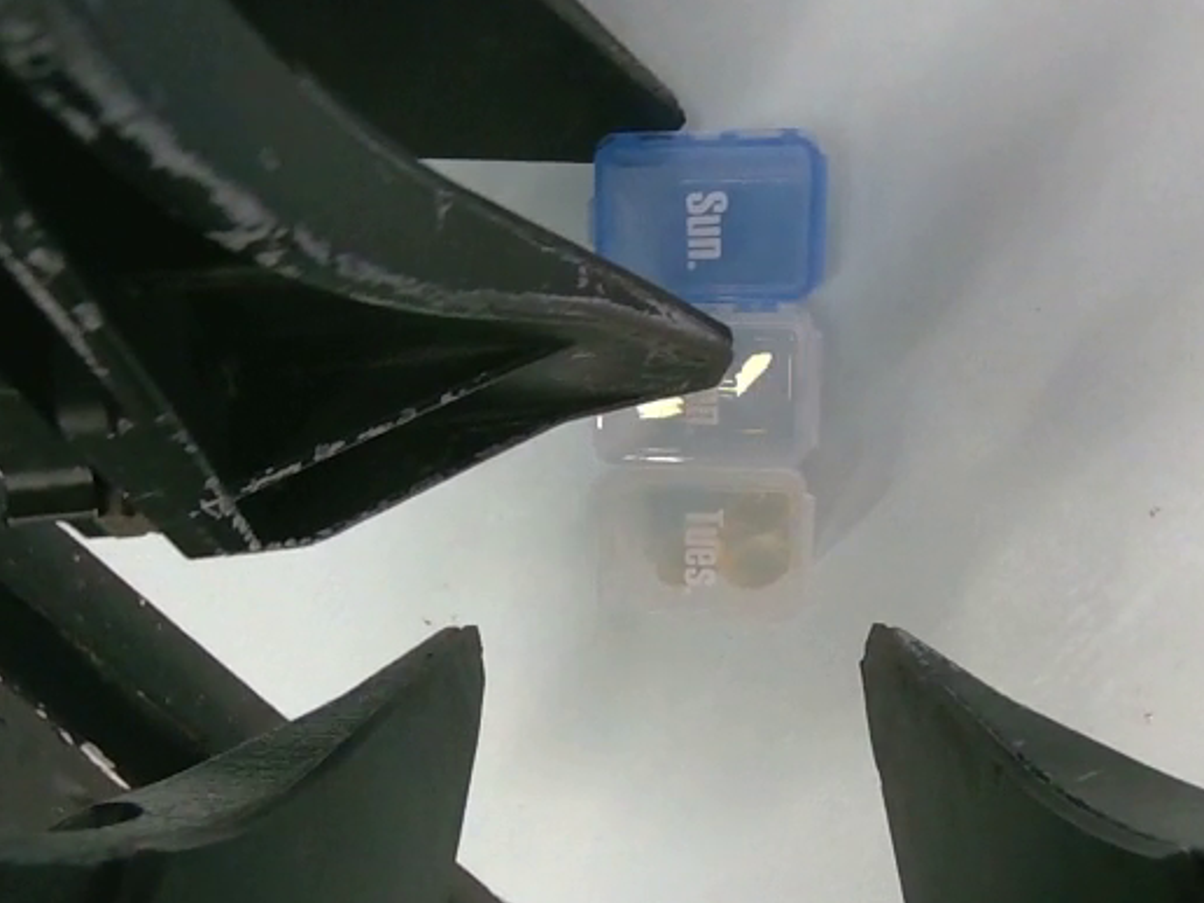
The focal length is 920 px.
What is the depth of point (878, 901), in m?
0.204
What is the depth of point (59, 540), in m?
0.216
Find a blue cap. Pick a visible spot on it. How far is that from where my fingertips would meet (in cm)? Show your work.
Where the fingertips would meet: at (670, 646), depth ≈ 14.9 cm
Blue cap: at (717, 215), depth ≈ 16.0 cm
Ahead = object depth - fingertip depth = 16.0 - 14.9 = 1.1 cm
Right of the fingertips ≈ 0.8 cm
Down from the fingertips ≈ -7.4 cm
Total distance = √(ahead² + right² + down²) = √(1.1² + 0.8² + (-7.4)²) = 7.5 cm
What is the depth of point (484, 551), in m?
0.199
